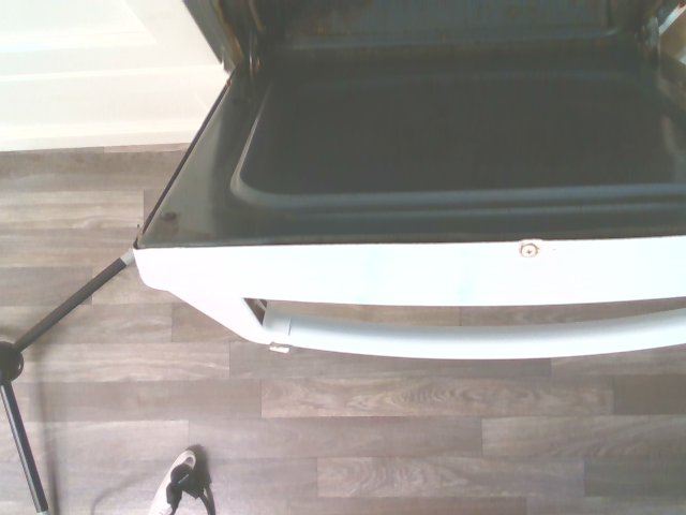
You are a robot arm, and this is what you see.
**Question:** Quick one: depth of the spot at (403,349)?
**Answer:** 17.0 inches

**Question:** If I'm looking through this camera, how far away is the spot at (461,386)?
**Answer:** 40.5 inches

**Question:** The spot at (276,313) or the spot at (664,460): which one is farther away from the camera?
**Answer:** the spot at (664,460)

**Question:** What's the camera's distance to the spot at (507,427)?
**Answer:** 40.3 inches

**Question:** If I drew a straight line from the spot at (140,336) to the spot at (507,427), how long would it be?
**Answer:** 23.6 inches

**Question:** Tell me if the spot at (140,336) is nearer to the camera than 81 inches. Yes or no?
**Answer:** yes

